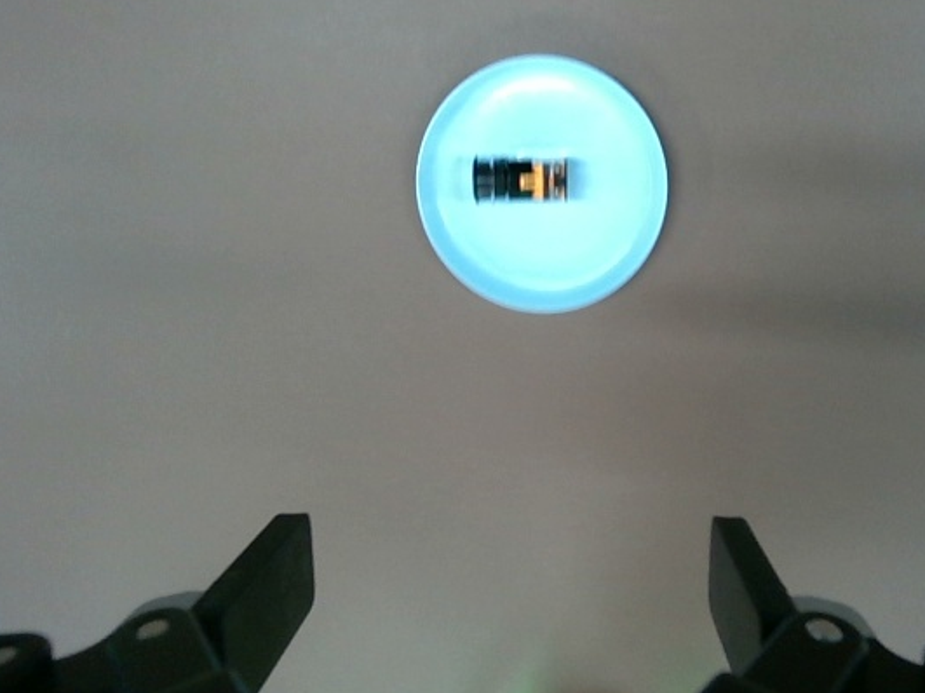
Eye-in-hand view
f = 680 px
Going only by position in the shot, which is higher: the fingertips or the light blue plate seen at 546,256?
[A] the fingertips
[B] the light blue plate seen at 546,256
[B]
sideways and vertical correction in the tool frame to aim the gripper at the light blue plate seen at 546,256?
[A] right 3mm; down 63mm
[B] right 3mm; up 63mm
[B]
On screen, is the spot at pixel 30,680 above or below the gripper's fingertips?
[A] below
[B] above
[A]
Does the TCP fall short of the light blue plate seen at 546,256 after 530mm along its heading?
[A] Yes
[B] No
[B]
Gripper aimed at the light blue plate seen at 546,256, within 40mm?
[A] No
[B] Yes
[A]
